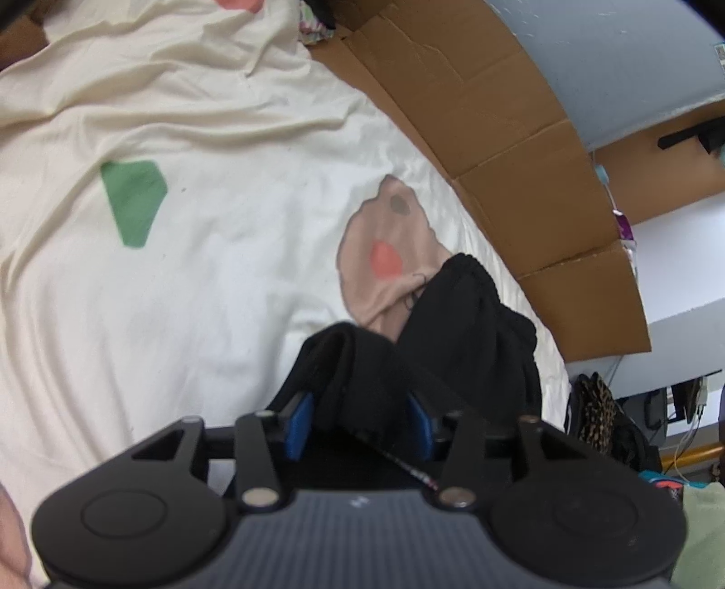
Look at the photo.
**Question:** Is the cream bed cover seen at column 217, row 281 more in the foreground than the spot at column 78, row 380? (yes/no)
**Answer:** no

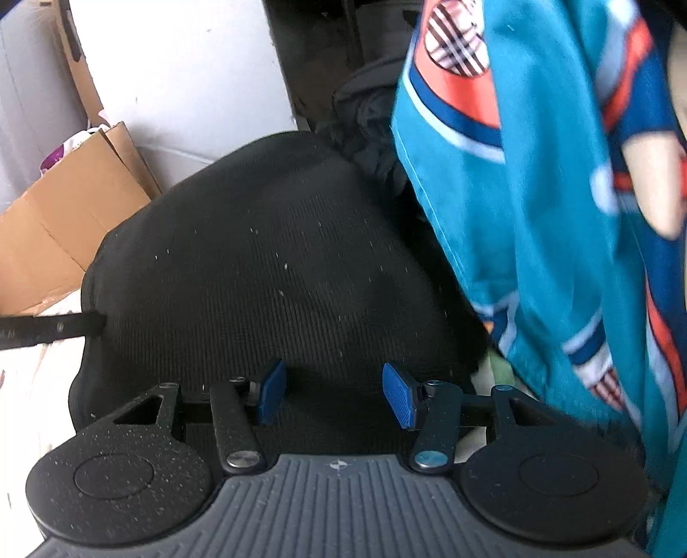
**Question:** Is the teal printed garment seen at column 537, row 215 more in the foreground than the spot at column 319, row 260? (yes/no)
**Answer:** yes

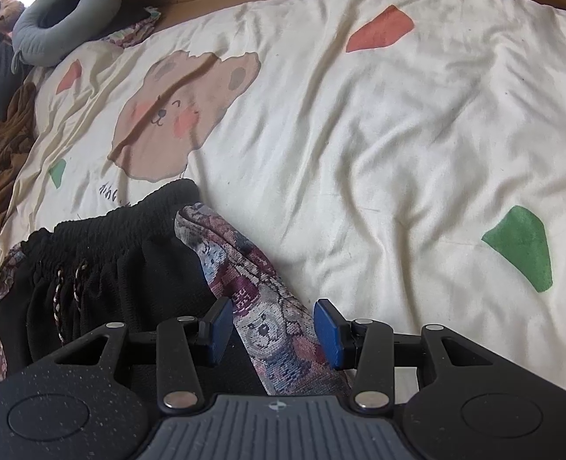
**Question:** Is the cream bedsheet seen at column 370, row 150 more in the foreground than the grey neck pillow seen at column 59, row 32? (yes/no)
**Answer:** yes

